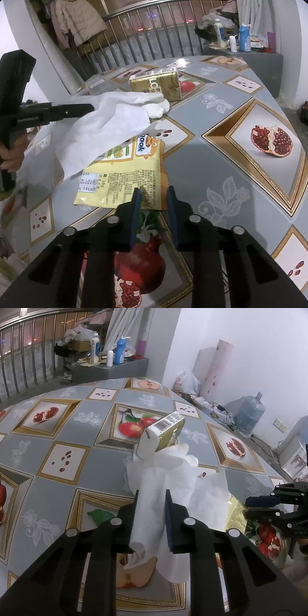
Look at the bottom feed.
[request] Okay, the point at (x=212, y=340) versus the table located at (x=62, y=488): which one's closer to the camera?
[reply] the table located at (x=62, y=488)
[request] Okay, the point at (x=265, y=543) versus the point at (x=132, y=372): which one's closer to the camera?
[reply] the point at (x=265, y=543)
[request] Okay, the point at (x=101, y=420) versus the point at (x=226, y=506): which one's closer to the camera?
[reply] the point at (x=226, y=506)
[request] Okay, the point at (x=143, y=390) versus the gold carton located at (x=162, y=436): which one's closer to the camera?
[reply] the gold carton located at (x=162, y=436)
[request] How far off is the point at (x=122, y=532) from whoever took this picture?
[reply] 7.2 cm
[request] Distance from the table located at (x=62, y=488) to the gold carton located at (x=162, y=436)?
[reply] 14.1 cm
